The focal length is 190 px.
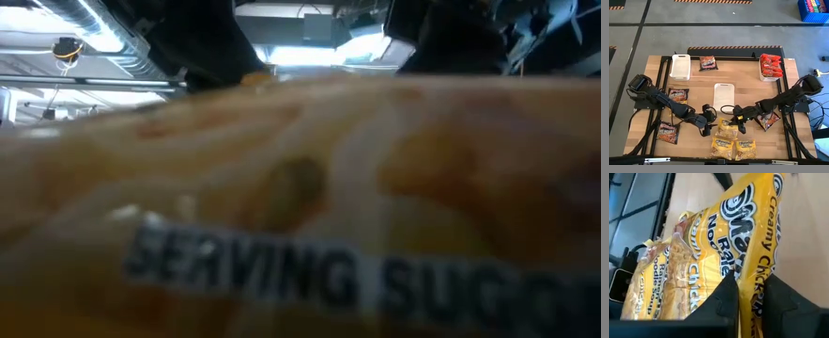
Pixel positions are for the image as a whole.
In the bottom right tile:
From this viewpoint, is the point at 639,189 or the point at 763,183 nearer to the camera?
the point at 763,183

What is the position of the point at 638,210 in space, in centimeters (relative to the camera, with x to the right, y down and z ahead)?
(-83.2, -46.9, 202.4)

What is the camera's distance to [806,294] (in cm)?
18.3

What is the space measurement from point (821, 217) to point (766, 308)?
0.171 metres

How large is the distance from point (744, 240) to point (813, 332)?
0.055m

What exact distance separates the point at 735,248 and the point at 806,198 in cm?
17.3

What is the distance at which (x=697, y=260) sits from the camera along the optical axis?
0.412ft

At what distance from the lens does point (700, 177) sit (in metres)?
0.362

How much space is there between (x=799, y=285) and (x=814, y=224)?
7.1 cm

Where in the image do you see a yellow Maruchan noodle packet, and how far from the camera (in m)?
[742,242], 0.095 m

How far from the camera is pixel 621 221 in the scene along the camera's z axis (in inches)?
83.25

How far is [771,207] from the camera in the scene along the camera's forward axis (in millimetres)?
90

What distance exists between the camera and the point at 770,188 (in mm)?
91

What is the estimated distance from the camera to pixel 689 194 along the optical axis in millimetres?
353

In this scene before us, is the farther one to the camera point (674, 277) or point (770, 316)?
point (674, 277)

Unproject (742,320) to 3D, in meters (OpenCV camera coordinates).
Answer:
(0.010, 0.027, 0.083)

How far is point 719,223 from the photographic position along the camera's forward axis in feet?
0.361
